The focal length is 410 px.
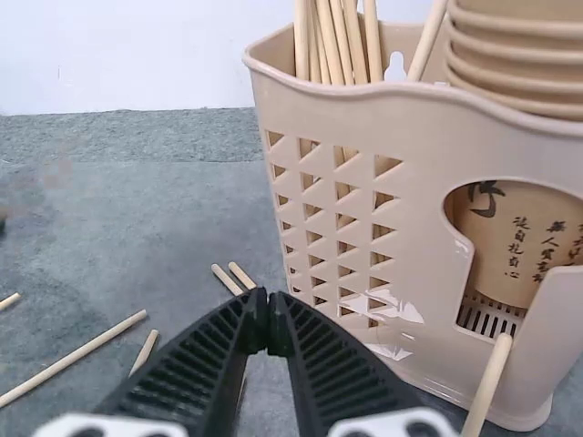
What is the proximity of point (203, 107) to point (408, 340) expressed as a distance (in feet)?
1.260

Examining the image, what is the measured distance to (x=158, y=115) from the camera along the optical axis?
48.3 centimetres

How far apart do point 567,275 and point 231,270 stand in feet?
0.685

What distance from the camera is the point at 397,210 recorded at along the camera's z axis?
5.69 inches

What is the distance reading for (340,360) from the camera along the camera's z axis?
9.6 centimetres

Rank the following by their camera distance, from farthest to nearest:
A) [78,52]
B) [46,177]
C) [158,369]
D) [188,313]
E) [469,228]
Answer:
[78,52] > [46,177] > [188,313] > [469,228] > [158,369]

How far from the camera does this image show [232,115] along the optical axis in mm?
460

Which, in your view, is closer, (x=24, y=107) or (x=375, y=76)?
(x=375, y=76)

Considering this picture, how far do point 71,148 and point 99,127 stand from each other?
0.144 feet

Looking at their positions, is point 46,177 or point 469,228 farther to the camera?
point 46,177

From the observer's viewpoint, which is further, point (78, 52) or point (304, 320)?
point (78, 52)

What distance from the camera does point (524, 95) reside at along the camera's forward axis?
10.4 centimetres

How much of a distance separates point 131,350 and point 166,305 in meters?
0.035

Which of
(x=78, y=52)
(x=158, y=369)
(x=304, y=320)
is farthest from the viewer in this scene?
(x=78, y=52)

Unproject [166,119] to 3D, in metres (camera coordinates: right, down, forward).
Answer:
(-0.155, -0.114, 0.472)

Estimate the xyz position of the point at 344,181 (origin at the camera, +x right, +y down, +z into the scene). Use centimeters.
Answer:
(1.6, -1.4, 14.8)

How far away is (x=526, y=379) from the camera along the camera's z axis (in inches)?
6.61

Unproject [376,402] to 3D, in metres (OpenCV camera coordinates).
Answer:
(0.015, 0.037, 0.082)

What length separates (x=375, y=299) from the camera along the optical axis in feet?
0.607

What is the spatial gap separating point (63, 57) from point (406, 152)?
0.497 meters

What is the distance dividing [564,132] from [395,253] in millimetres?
74

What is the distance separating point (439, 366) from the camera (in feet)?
0.630

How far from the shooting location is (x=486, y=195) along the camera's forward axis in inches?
5.20
